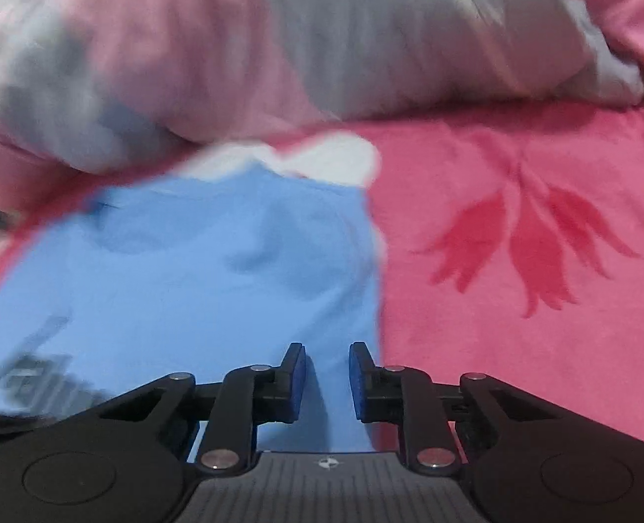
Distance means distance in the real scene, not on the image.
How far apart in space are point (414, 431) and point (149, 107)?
34.7 centimetres

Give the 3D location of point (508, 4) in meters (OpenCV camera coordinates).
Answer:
(0.127, -0.177, 0.183)

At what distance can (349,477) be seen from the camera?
53 mm

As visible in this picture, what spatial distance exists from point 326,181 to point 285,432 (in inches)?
7.21

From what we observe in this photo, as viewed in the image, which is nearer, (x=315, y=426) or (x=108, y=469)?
(x=108, y=469)

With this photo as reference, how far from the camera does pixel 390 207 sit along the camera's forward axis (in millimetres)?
233

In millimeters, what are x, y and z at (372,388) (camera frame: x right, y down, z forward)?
(13, 33, 91)

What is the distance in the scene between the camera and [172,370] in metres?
0.178

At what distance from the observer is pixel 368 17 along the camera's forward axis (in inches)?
9.00

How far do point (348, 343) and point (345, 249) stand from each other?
61 mm

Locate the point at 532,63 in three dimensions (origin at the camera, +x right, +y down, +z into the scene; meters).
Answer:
(0.162, -0.154, 0.223)

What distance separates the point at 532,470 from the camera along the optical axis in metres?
0.049

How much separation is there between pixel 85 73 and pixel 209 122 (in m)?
0.139

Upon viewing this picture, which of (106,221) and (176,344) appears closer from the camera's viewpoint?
(176,344)

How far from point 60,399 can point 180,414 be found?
0.181 metres

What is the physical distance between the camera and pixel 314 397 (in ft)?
0.467

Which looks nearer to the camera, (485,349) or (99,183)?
(485,349)

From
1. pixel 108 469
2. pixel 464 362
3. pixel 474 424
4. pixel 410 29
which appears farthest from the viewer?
pixel 410 29

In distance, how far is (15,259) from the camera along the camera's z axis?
0.347m

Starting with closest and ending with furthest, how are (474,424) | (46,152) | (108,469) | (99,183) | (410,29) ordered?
(108,469)
(474,424)
(410,29)
(46,152)
(99,183)

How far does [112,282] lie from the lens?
0.250m

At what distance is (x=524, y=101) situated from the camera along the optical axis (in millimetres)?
282

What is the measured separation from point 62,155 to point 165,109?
0.141 meters
